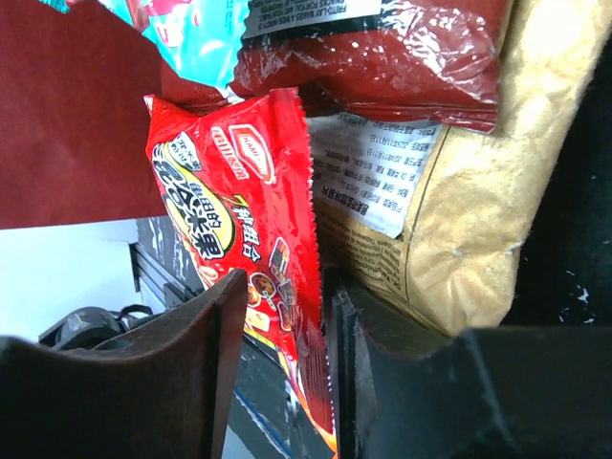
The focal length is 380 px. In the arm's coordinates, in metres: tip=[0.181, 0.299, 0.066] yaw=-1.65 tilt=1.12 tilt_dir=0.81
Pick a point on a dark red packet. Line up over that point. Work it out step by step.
Dark red packet: pixel (382, 57)
Where the gripper would land: (286, 275)
Offset right in the picture ≈ 0.055 m
Offset up in the picture ≈ 0.072 m
Picture right, in the arm's axes = (cos(yaw), sin(yaw)) = (cos(-1.65), sin(-1.65)) = (-0.079, -0.997)
Picture up, in the arm's axes = (-sin(yaw), cos(yaw)) = (0.997, -0.079)
Move = offset right * picture right + offset up * picture up = 0.055 * (-0.079, -0.997) + 0.072 * (0.997, -0.079) = (0.067, -0.061) m
Target = tip + move = (0.181, 0.299) + (0.067, -0.061) = (0.248, 0.238) m
Length of the move = sqrt(0.067^2 + (-0.061)^2) = 0.091 m
Lined up already (within 0.02 m)? 0.091 >= 0.02, so no
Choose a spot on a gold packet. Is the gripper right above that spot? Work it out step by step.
Gold packet: pixel (478, 191)
Where the gripper would land: (286, 275)
Offset right in the picture ≈ 0.073 m
Offset up in the picture ≈ 0.044 m
Picture right, in the arm's axes = (cos(yaw), sin(yaw)) = (cos(-1.65), sin(-1.65)) = (-0.079, -0.997)
Picture up, in the arm's axes = (-sin(yaw), cos(yaw)) = (0.997, -0.079)
Move = offset right * picture right + offset up * picture up = 0.073 * (-0.079, -0.997) + 0.044 * (0.997, -0.079) = (0.038, -0.076) m
Target = tip + move = (0.181, 0.299) + (0.038, -0.076) = (0.219, 0.223) m
Length of the move = sqrt(0.038^2 + (-0.076)^2) = 0.085 m
Lined up (within 0.02 m)? 0.085 >= 0.02, so no
